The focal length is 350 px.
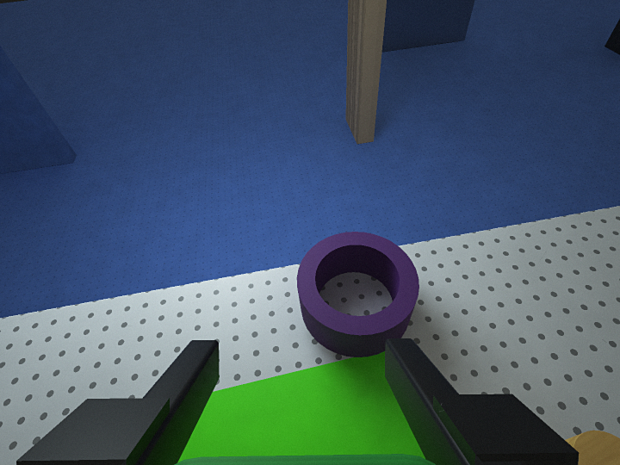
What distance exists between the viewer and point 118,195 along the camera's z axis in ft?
4.876

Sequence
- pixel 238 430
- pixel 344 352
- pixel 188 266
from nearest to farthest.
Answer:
pixel 238 430 < pixel 344 352 < pixel 188 266

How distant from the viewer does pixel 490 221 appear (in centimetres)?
126.6

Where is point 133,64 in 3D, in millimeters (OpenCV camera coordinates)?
(-1197, -1139, 2348)

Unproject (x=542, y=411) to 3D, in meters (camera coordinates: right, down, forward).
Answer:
(0.187, 0.144, 0.280)

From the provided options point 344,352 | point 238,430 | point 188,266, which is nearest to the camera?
point 238,430

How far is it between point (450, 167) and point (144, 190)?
1314mm

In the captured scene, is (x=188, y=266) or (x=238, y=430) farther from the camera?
(x=188, y=266)

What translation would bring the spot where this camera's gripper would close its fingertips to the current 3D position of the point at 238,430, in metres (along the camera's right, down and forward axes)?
(-0.055, 0.106, 0.131)

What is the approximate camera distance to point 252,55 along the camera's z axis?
2322 millimetres

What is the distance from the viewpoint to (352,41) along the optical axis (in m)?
1.393

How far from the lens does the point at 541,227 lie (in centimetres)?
40.1

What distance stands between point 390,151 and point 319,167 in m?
0.337

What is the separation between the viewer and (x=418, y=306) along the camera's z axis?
0.345m

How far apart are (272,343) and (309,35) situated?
8.626ft

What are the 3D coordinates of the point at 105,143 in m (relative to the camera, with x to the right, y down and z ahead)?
(-1.030, -0.449, 1.748)

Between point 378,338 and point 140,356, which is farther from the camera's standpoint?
point 140,356

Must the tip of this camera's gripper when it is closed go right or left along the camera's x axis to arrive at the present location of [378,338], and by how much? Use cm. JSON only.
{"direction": "right", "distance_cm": 6.0}

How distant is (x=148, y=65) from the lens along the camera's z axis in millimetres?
2315

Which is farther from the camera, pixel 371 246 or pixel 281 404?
pixel 371 246

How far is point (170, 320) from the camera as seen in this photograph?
35.2 centimetres

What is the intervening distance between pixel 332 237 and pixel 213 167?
1.338m

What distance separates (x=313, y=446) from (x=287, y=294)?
0.140m

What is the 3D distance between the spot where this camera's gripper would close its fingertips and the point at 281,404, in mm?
169

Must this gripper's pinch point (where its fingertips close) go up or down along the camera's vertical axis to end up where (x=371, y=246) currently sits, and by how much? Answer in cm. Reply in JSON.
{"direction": "up", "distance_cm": 4.2}

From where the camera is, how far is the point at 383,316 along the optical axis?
0.289m

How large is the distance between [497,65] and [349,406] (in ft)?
7.645
